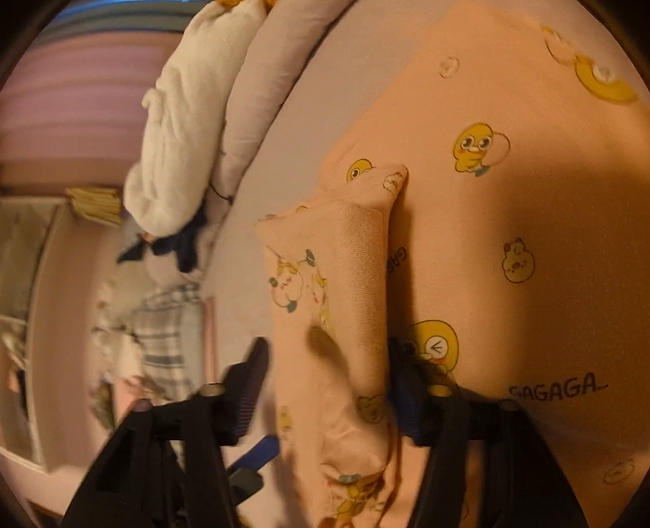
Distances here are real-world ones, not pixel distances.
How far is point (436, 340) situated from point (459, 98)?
0.11m

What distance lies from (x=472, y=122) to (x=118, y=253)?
1606 mm

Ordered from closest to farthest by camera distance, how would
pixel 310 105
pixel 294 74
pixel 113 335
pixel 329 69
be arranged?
pixel 329 69
pixel 310 105
pixel 294 74
pixel 113 335

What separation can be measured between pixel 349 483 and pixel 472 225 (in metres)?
0.12

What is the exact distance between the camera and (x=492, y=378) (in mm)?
69

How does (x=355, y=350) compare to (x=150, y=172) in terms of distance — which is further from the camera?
(x=150, y=172)

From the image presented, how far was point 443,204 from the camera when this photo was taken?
0.09 meters

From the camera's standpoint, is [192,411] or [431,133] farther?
[431,133]

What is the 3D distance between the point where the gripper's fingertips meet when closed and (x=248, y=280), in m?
0.25

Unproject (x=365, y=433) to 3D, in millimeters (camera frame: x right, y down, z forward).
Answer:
(17, 63, 89)

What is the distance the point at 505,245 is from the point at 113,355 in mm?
1407

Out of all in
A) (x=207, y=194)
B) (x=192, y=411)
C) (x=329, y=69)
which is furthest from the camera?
(x=207, y=194)

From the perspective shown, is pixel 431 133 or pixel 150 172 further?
pixel 150 172

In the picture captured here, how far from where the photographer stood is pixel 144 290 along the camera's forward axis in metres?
0.93

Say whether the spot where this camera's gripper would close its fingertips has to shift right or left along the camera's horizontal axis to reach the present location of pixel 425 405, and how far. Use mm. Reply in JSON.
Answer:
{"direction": "right", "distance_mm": 30}

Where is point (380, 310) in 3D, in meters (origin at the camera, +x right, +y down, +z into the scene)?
(0.021, 0.011, 0.089)

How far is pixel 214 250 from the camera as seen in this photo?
661 millimetres

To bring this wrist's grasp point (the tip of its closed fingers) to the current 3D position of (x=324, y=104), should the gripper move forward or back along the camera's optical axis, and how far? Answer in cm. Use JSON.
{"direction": "forward", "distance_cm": 6.6}

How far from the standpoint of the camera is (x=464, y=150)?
3.15 inches

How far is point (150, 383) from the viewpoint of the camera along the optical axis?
0.65 metres

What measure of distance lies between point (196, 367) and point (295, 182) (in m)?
0.54

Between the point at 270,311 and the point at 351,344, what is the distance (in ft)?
0.62

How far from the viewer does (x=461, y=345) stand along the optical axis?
3.18 inches

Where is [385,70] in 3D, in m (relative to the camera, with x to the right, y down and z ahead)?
(0.043, -0.145, 0.126)

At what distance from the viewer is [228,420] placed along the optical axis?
66 mm

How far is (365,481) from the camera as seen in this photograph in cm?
8.9

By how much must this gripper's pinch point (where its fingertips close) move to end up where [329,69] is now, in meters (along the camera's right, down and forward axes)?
(0.005, -0.250, 0.060)
